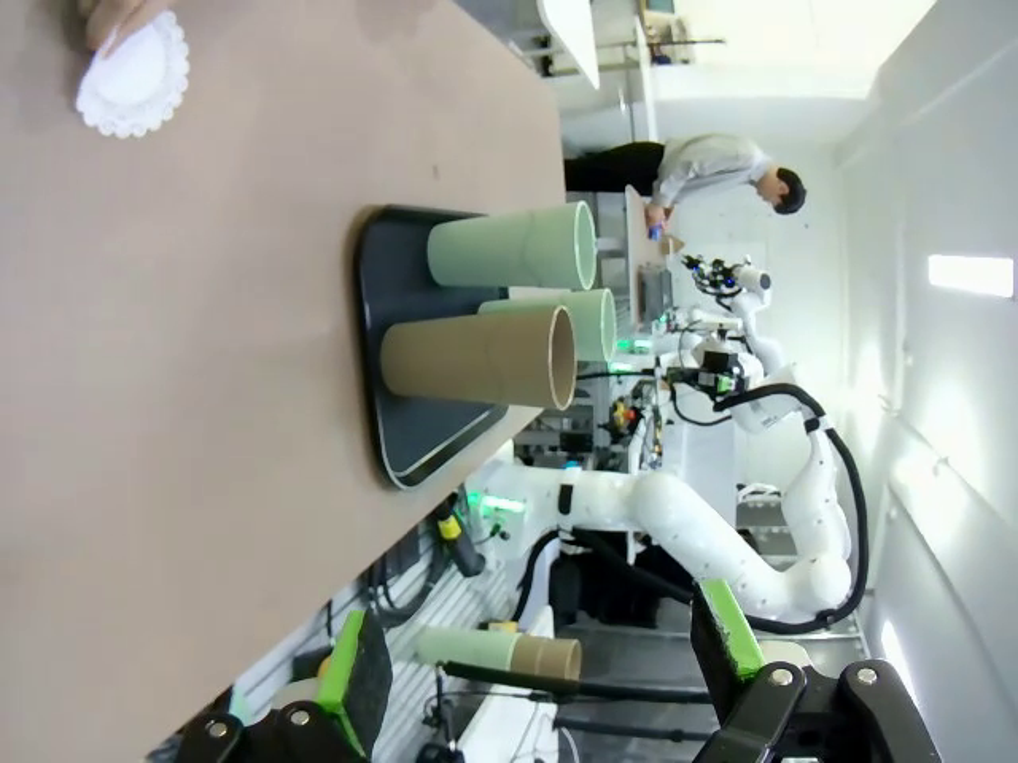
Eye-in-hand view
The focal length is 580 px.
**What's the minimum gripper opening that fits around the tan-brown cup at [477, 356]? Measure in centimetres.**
7.3 centimetres

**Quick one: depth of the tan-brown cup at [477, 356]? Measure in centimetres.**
46.2 centimetres

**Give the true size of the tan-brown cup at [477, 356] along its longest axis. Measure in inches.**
6.8 inches

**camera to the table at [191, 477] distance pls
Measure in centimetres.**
30.9 centimetres

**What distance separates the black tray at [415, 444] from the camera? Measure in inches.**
22.4 inches

